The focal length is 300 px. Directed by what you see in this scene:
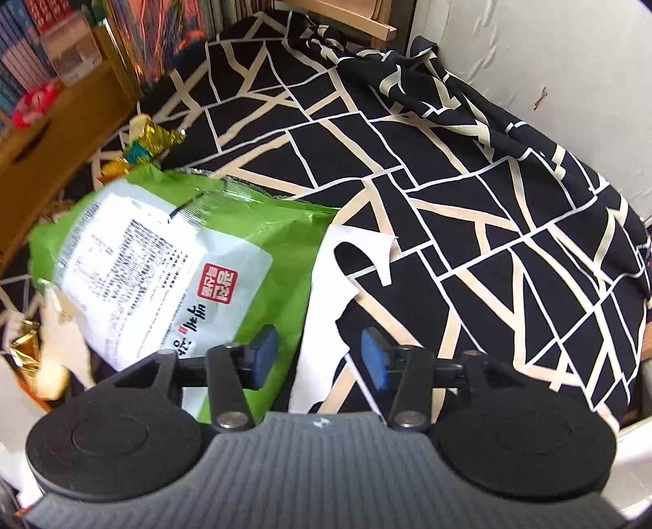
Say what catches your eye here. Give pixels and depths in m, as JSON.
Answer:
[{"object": "black cloth", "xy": [448, 203], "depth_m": 0.217}, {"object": "green packet", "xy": [179, 260], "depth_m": 0.148}, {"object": "white paper scrap", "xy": [321, 293], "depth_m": 0.178}]

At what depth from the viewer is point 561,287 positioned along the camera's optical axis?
0.187 meters

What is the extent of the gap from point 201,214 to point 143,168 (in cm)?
7.4

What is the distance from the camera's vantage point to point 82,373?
0.148 m

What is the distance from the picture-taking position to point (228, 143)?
238 millimetres

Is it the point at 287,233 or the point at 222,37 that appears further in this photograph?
the point at 222,37

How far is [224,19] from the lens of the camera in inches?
9.68

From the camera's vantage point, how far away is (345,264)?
0.637 feet

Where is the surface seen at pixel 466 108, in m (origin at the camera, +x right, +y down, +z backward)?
(0.130, -0.140, -0.230)

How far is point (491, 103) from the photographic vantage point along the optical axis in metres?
0.226

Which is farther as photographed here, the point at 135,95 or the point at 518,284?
the point at 135,95

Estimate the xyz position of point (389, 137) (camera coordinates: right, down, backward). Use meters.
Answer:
(0.056, -0.106, -0.240)

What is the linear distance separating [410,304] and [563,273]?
14.3 cm

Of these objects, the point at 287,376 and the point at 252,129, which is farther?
the point at 252,129

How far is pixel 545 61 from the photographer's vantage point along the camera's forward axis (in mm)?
165

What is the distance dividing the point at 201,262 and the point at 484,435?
14.3 cm

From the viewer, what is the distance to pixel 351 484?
0.039 meters

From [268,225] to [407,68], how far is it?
0.652 feet
